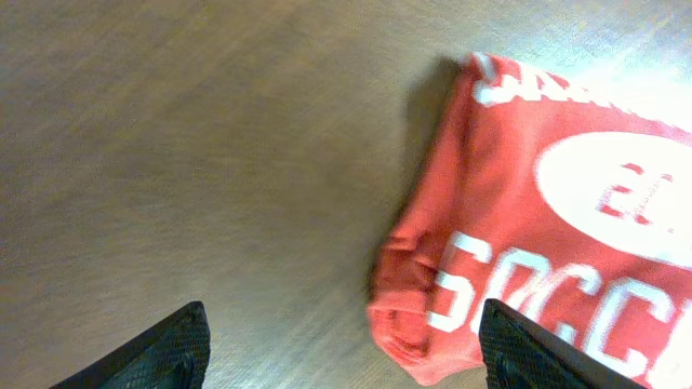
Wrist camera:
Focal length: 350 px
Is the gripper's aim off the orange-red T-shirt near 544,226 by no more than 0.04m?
No.
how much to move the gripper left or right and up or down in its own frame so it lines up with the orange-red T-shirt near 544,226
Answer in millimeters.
It's 105mm to the right and 25mm down in the gripper's frame.
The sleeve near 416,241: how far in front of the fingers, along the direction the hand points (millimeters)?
Around 92mm to go.
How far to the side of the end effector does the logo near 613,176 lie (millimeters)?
Roughly 144mm to the right.
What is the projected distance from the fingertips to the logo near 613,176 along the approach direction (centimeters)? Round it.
Approximately 10cm.
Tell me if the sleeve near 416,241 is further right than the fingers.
Yes.
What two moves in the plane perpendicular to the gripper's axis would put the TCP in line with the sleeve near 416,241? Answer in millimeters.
To center the sleeve near 416,241 on the tool axis, the gripper moves 38mm to the right and 36mm down.
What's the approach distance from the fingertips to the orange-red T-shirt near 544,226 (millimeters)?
About 89mm along the axis.
